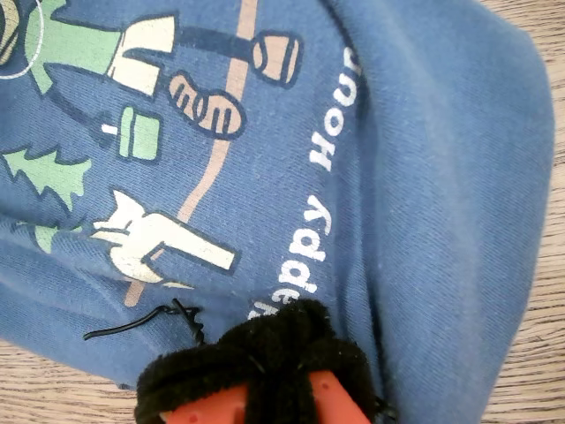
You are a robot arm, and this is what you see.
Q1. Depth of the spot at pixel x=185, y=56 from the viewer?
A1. 132 mm

